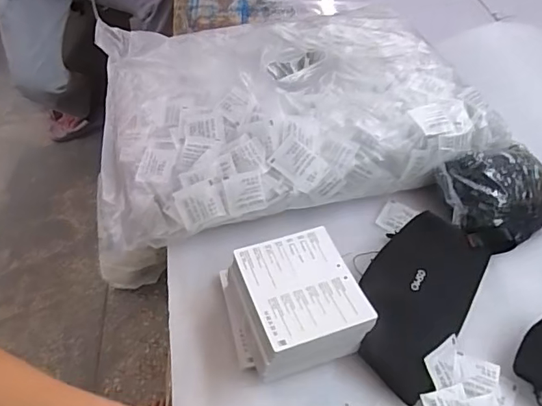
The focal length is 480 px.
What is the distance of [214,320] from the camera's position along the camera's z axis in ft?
1.511

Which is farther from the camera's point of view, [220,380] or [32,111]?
[32,111]

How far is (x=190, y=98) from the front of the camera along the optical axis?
0.543 m

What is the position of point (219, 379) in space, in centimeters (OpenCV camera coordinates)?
(-4.4, 15.2, 42.2)

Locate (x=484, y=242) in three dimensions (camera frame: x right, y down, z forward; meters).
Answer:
(0.221, 0.041, 0.514)

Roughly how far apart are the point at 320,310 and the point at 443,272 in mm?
145

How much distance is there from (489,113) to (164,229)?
1.258 ft

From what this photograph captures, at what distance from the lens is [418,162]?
532 millimetres

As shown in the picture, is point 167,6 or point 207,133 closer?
point 207,133

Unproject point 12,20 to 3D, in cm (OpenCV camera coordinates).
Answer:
(-68.2, -48.1, 123.0)

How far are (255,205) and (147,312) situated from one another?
936 millimetres

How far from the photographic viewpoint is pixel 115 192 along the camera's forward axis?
0.519 m

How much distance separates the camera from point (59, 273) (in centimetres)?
136.3

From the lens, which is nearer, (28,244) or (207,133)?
(207,133)

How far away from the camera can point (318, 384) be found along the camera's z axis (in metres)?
0.424

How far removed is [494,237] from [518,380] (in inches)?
5.66

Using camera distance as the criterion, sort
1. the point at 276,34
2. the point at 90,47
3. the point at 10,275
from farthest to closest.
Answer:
the point at 90,47, the point at 10,275, the point at 276,34

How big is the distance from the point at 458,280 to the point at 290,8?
0.637m

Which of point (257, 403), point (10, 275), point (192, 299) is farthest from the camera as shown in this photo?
point (10, 275)

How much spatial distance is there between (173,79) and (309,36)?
0.207 meters

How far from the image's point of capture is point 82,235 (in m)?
1.516

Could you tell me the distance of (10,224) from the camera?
147.6 cm

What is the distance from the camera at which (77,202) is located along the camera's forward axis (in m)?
1.591
